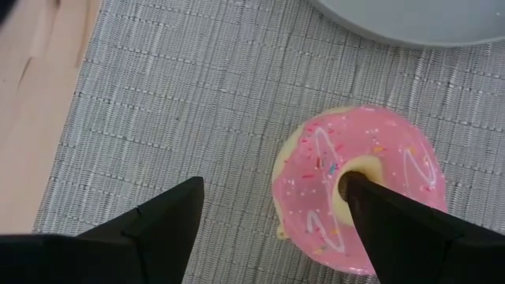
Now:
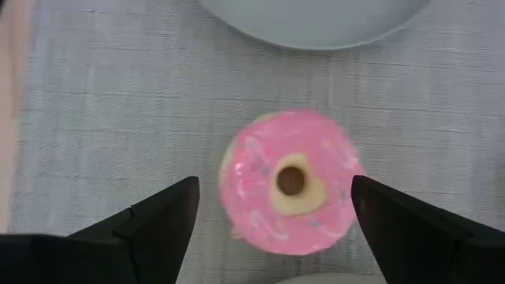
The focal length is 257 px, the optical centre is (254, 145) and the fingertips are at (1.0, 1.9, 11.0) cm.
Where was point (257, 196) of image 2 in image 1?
[318, 195]
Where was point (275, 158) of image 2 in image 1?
[344, 157]
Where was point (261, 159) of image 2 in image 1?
[328, 155]
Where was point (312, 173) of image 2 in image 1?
[385, 183]
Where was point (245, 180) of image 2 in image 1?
[307, 175]
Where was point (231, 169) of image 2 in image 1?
[292, 160]
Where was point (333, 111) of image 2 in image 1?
[412, 119]
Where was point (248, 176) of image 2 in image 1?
[311, 171]
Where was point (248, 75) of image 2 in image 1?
[321, 63]
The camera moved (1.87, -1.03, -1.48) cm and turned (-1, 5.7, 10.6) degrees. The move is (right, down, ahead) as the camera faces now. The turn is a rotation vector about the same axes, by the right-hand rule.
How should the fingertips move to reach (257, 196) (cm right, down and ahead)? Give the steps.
Same point in image 1: (318, 195)
Lens distortion: small
With the camera's turn undone = (318, 195) rotated by (1, -5.7, -10.6) degrees = (299, 179)
Disparity in x = 299 - 257 = 42 px
Pixels from centre = 299 - 254 = 45 px
Depth = (focal length * move right - pixels from centre * move ahead) / disparity = (257 * 1.87 - 45 * (-1.48)) / 42 = (480.59 - (-66.6)) / 42 = 547.19 / 42 = 13.0 cm
Right of the camera = (x - centre x) * depth / focal length = (257 - 254) * 13.0 / 257 = 0.2 cm
Down from the camera = (y - centre y) * depth / focal length = (196 - 145) * 13.0 / 257 = 2.6 cm
From the fingertips = (right, down, depth) - fingertips = (0.2, 2.6, 13.0) - (1.0, 1.9, 11.0) = (-0.8, 0.7, 2.0) cm
Is that point where the fingertips would close? no
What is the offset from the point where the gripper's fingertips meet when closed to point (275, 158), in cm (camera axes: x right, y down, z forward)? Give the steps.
Same point in image 1: (344, 157)
Lens distortion: small
With the camera's turn undone = (344, 157) rotated by (1, -5.7, -10.6) degrees = (317, 138)
Disparity in x = 317 - 275 = 42 px
Pixels from centre = 317 - 254 = 63 px
Depth = (focal length * move right - pixels from centre * move ahead) / disparity = (257 * 1.87 - 63 * (-1.48)) / 42 = (480.59 - (-93.24)) / 42 = 573.83 / 42 = 13.7 cm
Right of the camera = (x - centre x) * depth / focal length = (275 - 254) * 13.7 / 257 = 1.1 cm
Down from the camera = (y - centre y) * depth / focal length = (158 - 145) * 13.7 / 257 = 0.7 cm
From the fingertips = (right, down, depth) - fingertips = (1.1, 0.7, 13.7) - (1.0, 1.9, 11.0) = (0.1, -1.2, 2.7) cm
Is that point where the fingertips would close? no
